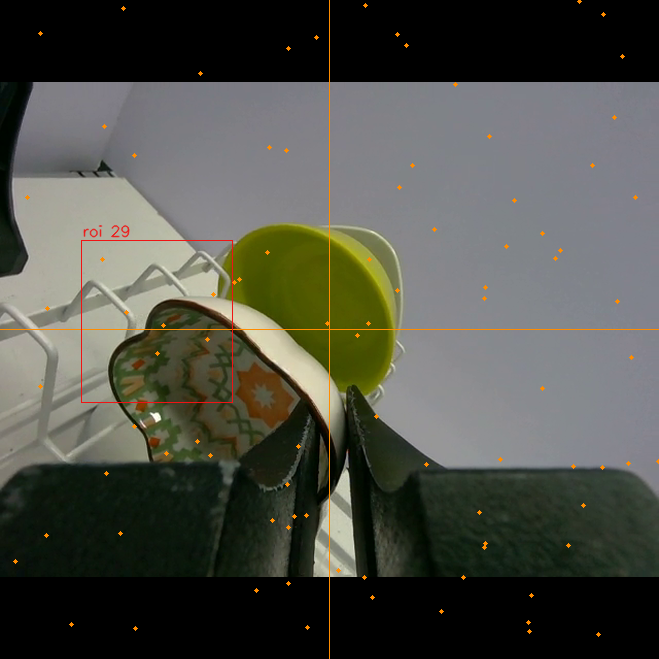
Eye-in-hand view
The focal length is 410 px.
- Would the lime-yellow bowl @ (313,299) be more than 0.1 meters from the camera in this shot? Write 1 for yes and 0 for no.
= 1
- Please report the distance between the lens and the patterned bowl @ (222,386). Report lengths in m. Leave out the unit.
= 0.173
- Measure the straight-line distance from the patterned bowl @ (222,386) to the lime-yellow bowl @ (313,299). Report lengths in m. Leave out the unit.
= 0.108
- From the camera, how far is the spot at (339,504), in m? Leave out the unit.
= 0.540
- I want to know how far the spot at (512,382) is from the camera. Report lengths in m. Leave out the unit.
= 0.617
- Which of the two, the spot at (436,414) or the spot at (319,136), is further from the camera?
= spot at (436,414)
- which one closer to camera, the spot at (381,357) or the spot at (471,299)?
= spot at (381,357)
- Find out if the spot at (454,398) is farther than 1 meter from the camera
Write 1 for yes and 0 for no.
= 0
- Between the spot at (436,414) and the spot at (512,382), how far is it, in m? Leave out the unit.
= 0.131
